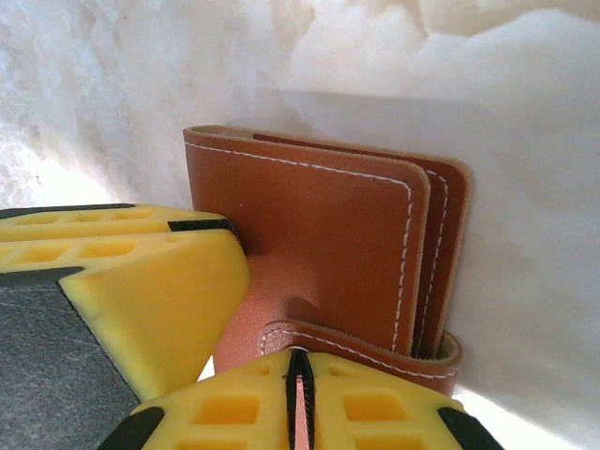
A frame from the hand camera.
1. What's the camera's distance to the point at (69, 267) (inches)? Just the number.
2.6
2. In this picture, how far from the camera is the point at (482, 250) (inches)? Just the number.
3.0
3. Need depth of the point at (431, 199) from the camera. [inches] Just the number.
2.9
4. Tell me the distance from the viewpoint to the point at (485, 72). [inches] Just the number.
2.6
